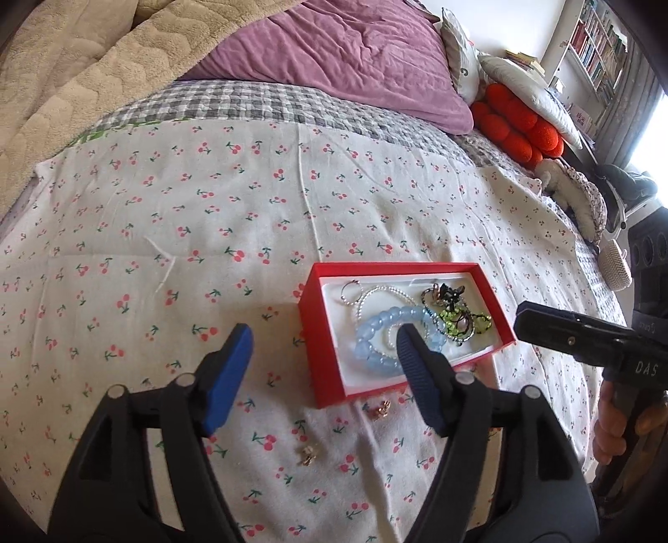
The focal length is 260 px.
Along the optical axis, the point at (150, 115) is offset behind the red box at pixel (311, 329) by 7.4cm.
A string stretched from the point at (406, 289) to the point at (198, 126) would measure 29.8cm.
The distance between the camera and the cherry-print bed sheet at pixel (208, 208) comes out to 23.0cm.
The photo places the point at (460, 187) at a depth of 39.6cm.
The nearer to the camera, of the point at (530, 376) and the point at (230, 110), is the point at (530, 376).
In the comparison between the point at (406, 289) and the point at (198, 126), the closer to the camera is the point at (406, 289).
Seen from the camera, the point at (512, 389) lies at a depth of 21.1cm.
